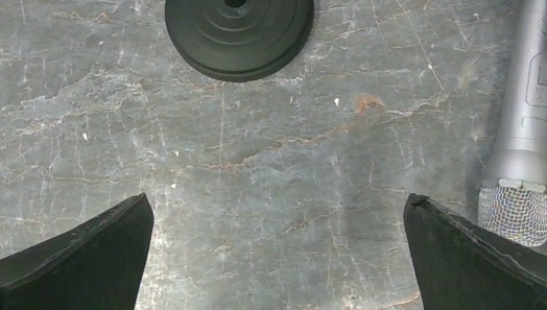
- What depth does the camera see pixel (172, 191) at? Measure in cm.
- 32.9 centimetres
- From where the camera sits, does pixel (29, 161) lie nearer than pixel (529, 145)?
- No
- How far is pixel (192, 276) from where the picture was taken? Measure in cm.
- 31.8 centimetres
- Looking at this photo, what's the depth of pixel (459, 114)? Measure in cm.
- 32.0 centimetres
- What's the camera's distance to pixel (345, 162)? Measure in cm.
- 32.1 centimetres
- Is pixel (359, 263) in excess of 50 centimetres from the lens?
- No
